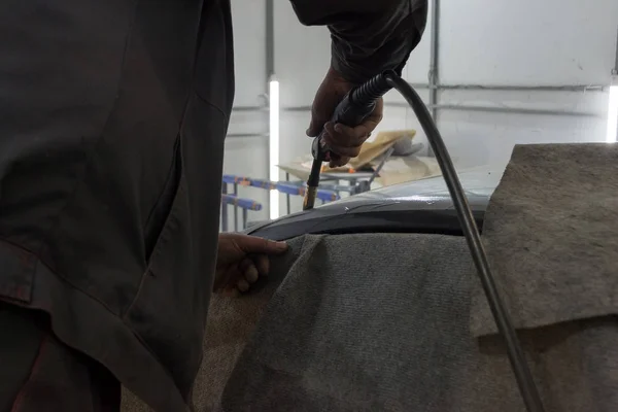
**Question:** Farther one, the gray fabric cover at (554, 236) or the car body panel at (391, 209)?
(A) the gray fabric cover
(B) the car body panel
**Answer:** (B)

